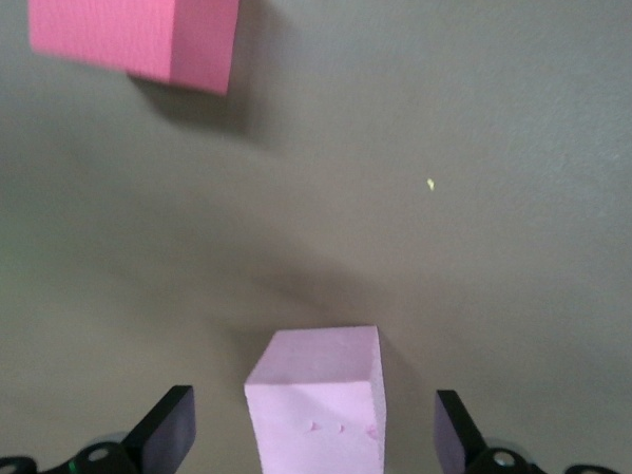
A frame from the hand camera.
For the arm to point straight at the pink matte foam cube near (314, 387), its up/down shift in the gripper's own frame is 0.004 m up.
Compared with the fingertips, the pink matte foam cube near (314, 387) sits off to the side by 0.001 m left.
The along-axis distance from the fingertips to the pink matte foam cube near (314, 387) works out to 0.012 m.
